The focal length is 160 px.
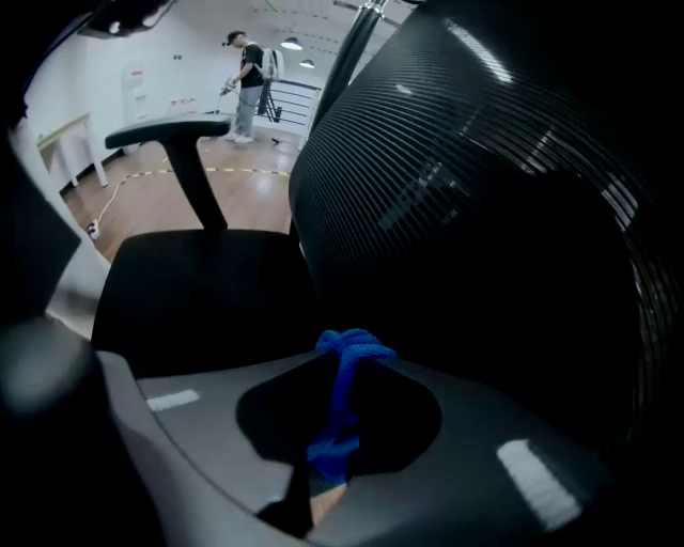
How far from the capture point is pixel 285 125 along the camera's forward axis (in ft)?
8.50

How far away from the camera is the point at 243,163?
1.40 meters

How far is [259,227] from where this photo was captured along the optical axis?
99.3 centimetres

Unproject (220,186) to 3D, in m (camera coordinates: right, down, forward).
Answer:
(-1.054, -0.705, 1.073)

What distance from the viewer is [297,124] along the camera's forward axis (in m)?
2.60

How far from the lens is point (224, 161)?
1313 mm

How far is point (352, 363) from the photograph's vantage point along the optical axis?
88 millimetres

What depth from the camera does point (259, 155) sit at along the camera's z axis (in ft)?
5.36

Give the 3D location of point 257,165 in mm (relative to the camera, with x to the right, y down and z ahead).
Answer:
(-976, -1159, 1468)

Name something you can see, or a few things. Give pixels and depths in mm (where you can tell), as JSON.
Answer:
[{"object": "bunched blue cloth", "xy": [344, 389], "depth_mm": 88}, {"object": "armrest", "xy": [172, 134]}, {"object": "seat", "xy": [203, 287]}, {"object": "person", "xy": [249, 81]}]

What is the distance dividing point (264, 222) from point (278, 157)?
1364mm

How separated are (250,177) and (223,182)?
260 millimetres

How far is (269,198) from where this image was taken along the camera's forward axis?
3.960 feet
